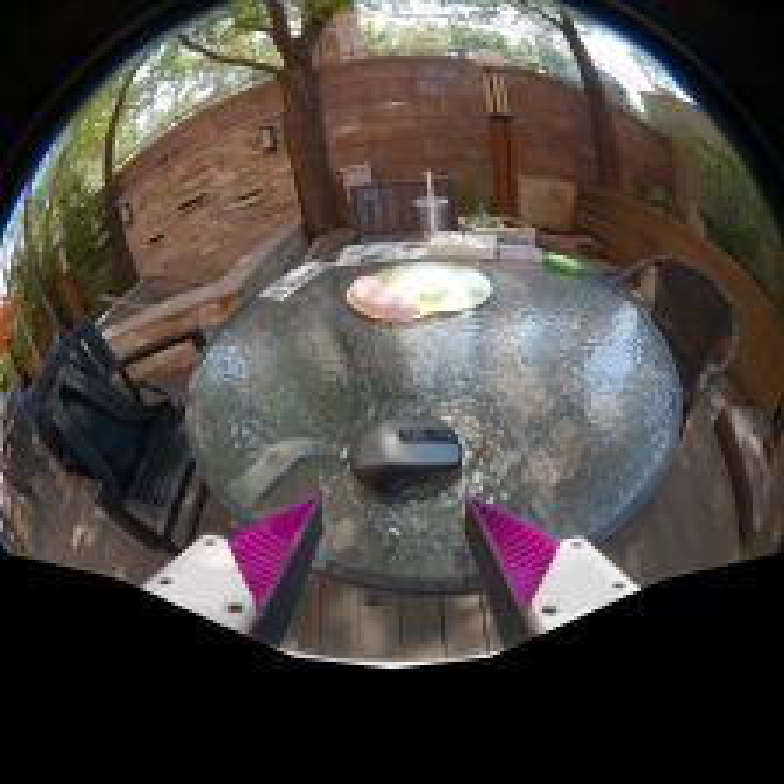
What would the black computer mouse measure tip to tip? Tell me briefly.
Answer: Measured end to end, the black computer mouse is approximately 88 mm.
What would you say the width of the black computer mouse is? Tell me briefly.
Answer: Width-wise, the black computer mouse comes in at 57 mm.
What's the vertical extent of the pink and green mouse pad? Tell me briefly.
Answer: The pink and green mouse pad stands 26 mm high.
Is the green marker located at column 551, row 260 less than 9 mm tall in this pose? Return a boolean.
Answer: false
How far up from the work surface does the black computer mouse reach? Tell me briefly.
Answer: The black computer mouse stands 33 mm high.
